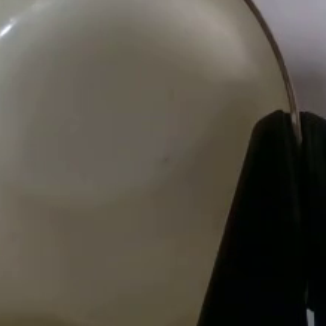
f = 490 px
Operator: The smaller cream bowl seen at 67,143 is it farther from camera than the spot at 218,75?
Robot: yes
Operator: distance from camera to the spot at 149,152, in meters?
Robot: 0.179 meters
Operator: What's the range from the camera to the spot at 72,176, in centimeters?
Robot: 18.9 centimeters
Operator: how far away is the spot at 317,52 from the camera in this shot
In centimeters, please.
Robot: 16.5 centimeters
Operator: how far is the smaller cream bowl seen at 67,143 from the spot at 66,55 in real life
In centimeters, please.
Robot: 3.2 centimeters
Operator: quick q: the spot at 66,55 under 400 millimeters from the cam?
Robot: yes
